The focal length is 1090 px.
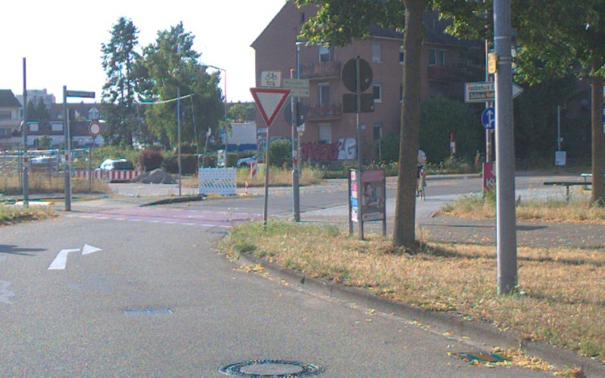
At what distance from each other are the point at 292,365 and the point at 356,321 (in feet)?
7.68

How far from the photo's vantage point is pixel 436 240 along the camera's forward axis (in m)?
18.6

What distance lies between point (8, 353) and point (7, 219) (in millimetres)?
18711

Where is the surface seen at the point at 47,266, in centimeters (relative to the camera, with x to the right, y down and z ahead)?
(-377, 109, 1601)

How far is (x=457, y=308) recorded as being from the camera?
33.5 ft

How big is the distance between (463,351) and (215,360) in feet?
6.52

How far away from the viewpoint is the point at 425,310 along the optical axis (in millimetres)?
10393

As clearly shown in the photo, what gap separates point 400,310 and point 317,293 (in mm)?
1892

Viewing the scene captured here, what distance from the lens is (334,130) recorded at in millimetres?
78125

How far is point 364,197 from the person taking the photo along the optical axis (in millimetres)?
19523

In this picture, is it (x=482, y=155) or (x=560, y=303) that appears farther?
(x=482, y=155)

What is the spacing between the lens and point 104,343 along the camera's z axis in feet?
29.7

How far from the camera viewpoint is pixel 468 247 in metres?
16.7

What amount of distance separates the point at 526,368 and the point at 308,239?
11.4 meters

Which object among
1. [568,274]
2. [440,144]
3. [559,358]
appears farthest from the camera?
[440,144]

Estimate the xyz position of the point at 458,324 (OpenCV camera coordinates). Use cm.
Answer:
(137, 114, 979)

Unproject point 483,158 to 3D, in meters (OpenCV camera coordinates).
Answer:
(11.49, -1.86, 70.10)

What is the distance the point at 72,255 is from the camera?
17.9 metres

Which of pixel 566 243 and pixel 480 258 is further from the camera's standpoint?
pixel 566 243

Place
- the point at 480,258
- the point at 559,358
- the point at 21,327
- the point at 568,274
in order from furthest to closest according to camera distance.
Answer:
the point at 480,258 → the point at 568,274 → the point at 21,327 → the point at 559,358

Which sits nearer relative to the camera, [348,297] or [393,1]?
[348,297]

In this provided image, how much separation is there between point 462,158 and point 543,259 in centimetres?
5400

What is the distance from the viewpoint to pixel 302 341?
9.20 metres
